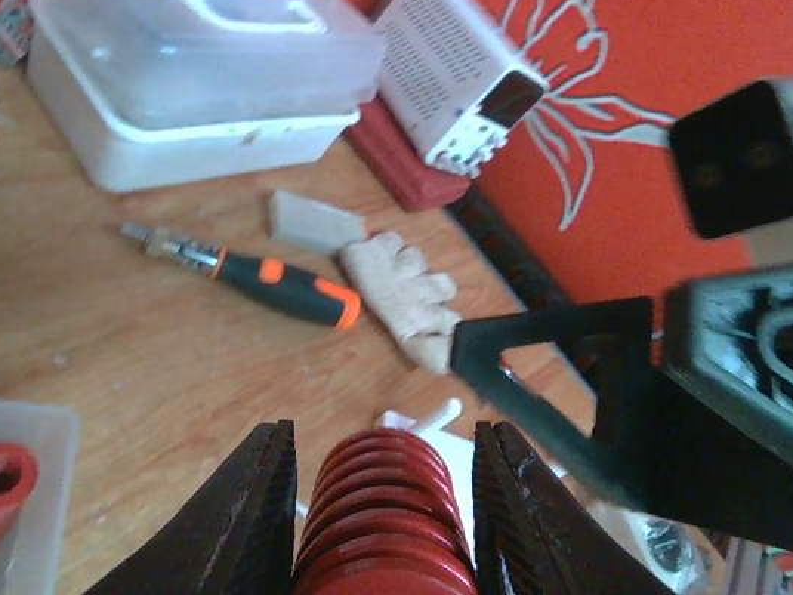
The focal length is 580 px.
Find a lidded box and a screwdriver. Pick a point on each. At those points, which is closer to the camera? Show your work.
Lidded box: pixel (196, 49), depth ≈ 38.0 cm
Screwdriver: pixel (255, 276), depth ≈ 43.2 cm
Comparison: 38.0 < 43.2
Closer: lidded box
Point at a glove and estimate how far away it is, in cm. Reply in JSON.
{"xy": [401, 292], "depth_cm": 53.0}
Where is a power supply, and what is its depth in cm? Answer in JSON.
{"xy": [453, 85], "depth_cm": 61.7}
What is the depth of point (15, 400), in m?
0.31
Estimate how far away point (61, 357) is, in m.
0.34
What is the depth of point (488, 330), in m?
0.16
